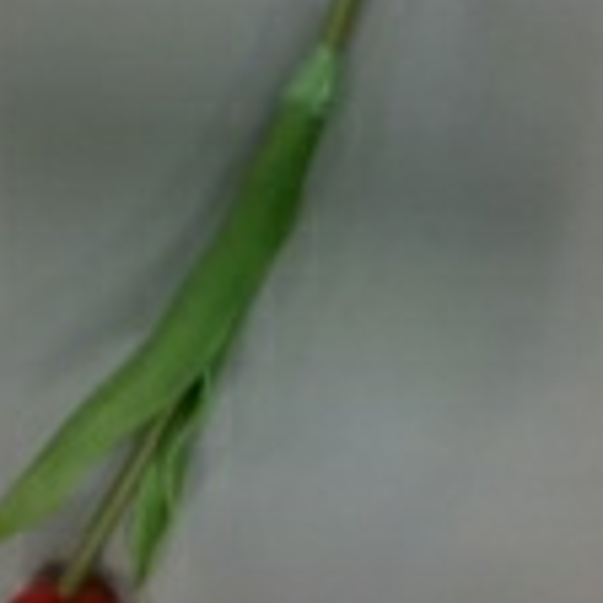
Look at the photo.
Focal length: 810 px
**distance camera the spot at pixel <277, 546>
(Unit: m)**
Approximately 0.196 meters

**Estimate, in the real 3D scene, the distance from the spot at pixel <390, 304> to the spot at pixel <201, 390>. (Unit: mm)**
Approximately 42 millimeters

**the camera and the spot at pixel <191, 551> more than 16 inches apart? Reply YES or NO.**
NO

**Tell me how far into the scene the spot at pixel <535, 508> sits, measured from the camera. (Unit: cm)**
Approximately 18.8 centimeters

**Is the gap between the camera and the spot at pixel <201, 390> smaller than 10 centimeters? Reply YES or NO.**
NO

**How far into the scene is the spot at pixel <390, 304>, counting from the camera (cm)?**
Approximately 16.9 centimeters

